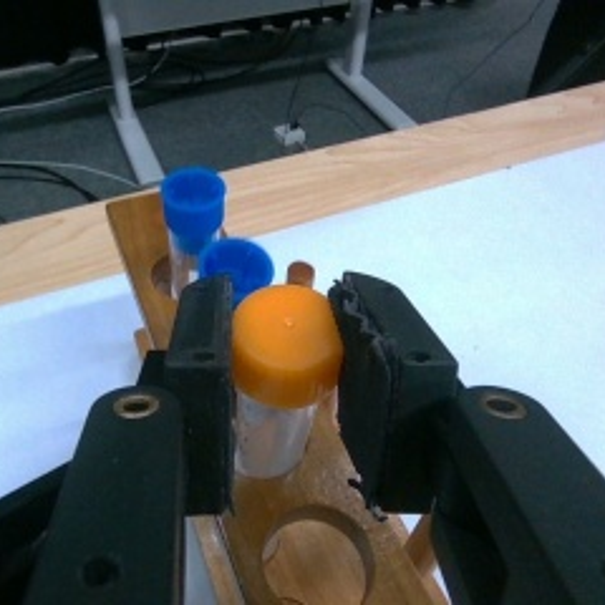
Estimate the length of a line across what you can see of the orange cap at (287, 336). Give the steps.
Physical size ≈ 2.2 cm
Endpoints: (287, 286), (287, 407)
Apparent size = 407 - 286 = 121 px
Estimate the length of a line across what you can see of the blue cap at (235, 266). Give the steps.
Physical size ≈ 1.2 cm
Endpoints: (210, 246), (261, 286)
Apparent size = sqrt((261 - 210)^2 + (286 - 246)^2) = 65 px
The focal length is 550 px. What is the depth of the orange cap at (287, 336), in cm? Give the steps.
Depth = focal length * physical size / apparent size = 550 * 2.2 / 121 = 10.0 cm
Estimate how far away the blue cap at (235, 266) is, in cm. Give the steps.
Depth = focal length * physical size / apparent size = 550 * 1.2 / 65 = 10.2 cm
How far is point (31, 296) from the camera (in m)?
0.310
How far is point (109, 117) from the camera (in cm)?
166.1
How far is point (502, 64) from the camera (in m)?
1.851
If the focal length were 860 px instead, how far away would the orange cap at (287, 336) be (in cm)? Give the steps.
Depth = focal length * physical size / apparent size = 860 * 2.2 / 121 = 15.6 cm
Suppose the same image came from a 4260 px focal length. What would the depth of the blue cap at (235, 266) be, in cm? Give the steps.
Depth = focal length * physical size / apparent size = 4260 * 1.2 / 65 = 78.6 cm
